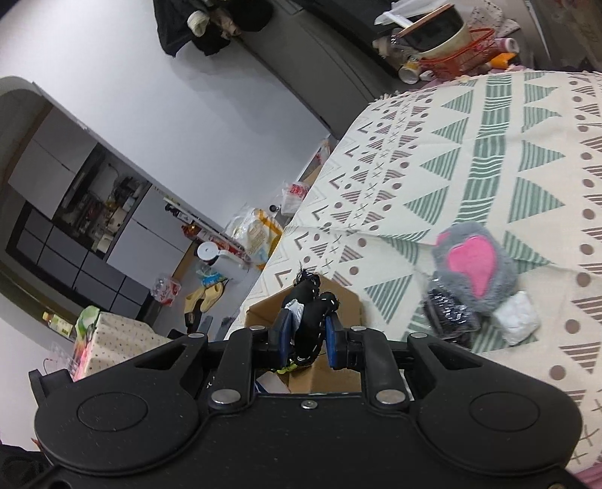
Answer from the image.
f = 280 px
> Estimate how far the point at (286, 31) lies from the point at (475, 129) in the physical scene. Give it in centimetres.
I get 118.0 cm.
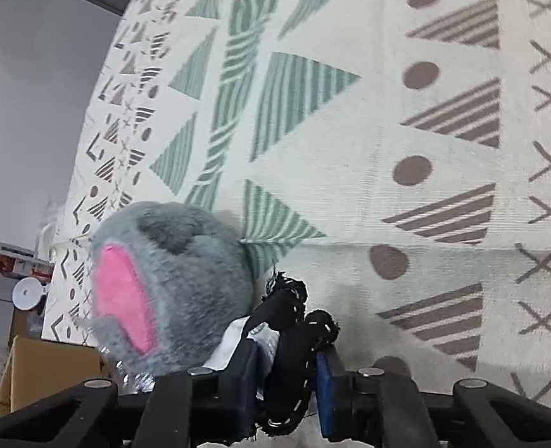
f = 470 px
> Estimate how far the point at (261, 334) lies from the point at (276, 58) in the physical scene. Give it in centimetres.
I get 19.6 cm.
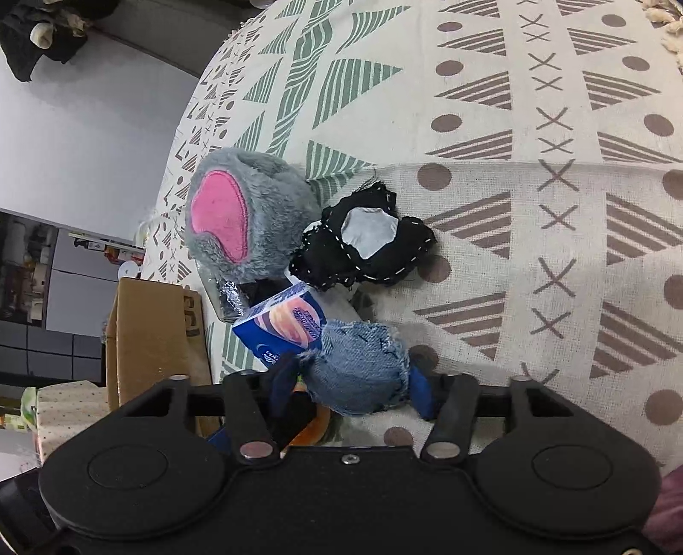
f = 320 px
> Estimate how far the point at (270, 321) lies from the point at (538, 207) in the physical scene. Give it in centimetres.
I get 14.1 cm.
